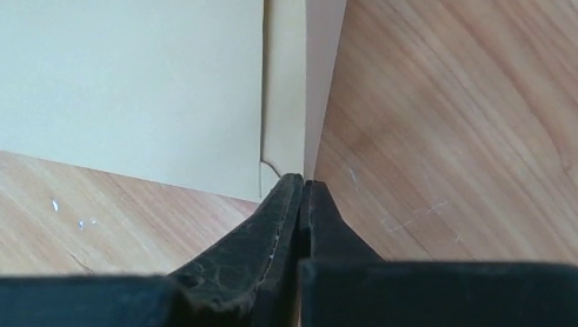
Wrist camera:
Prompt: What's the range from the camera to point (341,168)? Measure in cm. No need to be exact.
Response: 17 cm

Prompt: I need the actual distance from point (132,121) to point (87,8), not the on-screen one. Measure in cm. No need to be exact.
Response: 4 cm

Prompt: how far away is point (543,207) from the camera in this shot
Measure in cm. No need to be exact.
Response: 16 cm

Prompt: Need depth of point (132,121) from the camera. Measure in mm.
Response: 168 mm

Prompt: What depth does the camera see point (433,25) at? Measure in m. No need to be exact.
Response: 0.15 m

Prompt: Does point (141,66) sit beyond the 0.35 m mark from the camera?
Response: no

